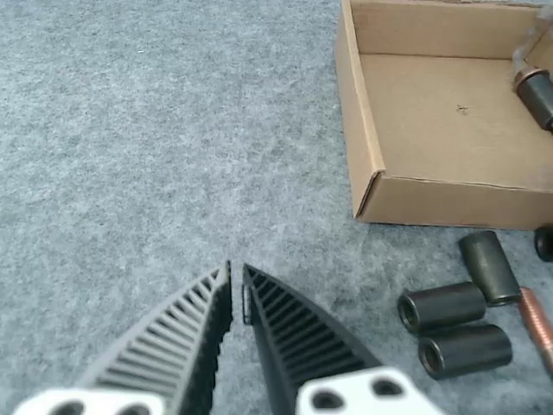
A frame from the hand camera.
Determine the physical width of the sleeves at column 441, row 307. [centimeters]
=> 1.7 centimeters
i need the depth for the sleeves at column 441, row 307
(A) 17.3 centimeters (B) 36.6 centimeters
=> A
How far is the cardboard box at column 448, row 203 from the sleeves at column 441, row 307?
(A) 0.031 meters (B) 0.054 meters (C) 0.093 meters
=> B
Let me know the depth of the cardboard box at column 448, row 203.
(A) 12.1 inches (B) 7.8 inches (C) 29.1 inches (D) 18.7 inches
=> B
